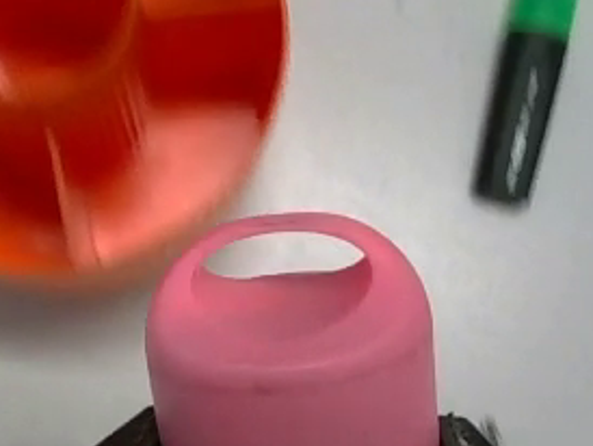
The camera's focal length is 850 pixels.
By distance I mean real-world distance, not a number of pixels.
Distance (the point at (109, 182), the point at (14, 299)) = 58 mm.
the point at (14, 299) range from camera = 332 mm.
camera range to the point at (5, 237) = 325 mm.
depth at the point at (182, 37) = 301 mm.
distance camera to the point at (505, 289) = 356 mm.
front-most of the point at (87, 156), the point at (555, 271) = The point at (87, 156).
